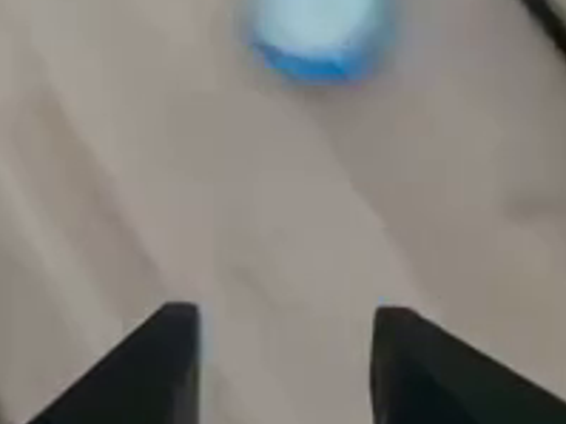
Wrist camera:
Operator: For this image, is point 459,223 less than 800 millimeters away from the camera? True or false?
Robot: true
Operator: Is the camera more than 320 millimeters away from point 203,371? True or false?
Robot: true
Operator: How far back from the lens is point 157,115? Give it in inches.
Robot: 16.6 inches
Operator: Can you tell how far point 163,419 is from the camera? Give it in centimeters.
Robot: 7.5 centimeters
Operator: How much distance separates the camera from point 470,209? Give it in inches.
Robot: 15.8 inches
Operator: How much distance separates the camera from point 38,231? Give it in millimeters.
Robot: 423 millimeters
